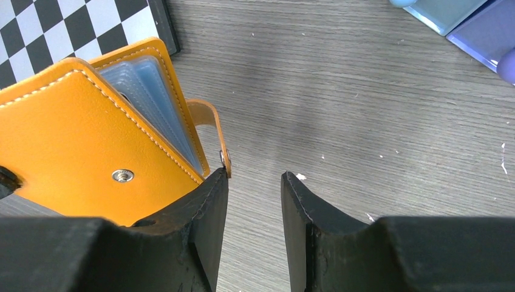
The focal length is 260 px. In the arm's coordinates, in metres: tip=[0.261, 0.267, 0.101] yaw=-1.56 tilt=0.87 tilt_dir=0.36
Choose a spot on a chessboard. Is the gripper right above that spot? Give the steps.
Chessboard: at (52, 30)
Spot straight below the gripper: (292, 158)
Offset right in the picture: about -0.260 m
Offset up in the picture: about 0.131 m
Picture right, in the arm's axes = (cos(yaw), sin(yaw)) = (cos(-1.56), sin(-1.56)) = (0.011, -1.000)
Picture up, in the arm's axes = (-sin(yaw), cos(yaw)) = (1.000, 0.011)
Move = offset right * picture right + offset up * picture up = -0.260 * (0.011, -1.000) + 0.131 * (1.000, 0.011) = (0.128, 0.261) m
Goal = tip + move = (0.261, 0.267) + (0.128, 0.261) = (0.389, 0.528) m
Distance to move = sqrt(0.128^2 + 0.261^2) = 0.291 m
Lined up (within 0.02 m)? 0.291 >= 0.02, so no
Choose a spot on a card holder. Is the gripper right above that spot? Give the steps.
Card holder: at (92, 158)
Spot straight below the gripper: (292, 158)
Offset right in the picture: about -0.040 m
Offset up in the picture: about 0.015 m
Picture right, in the arm's axes = (cos(yaw), sin(yaw)) = (cos(-1.56), sin(-1.56)) = (0.011, -1.000)
Picture up, in the arm's axes = (-sin(yaw), cos(yaw)) = (1.000, 0.011)
Move = offset right * picture right + offset up * picture up = -0.040 * (0.011, -1.000) + 0.015 * (1.000, 0.011) = (0.015, 0.040) m
Goal = tip + move = (0.261, 0.267) + (0.015, 0.040) = (0.276, 0.307) m
Distance to move = sqrt(0.015^2 + 0.040^2) = 0.043 m
Lined up (within 0.02 m)? 0.043 >= 0.02, so no
